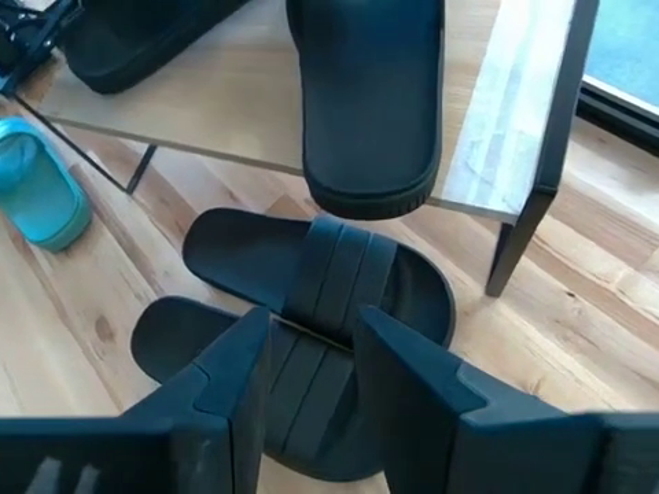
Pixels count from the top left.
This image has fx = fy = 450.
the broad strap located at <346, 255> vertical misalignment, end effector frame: Down 7.5cm
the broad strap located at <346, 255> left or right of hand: Right
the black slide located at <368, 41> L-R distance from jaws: Right 4.7cm
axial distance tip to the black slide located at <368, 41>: 20.4cm
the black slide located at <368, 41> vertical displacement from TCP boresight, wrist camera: Up 7.9cm
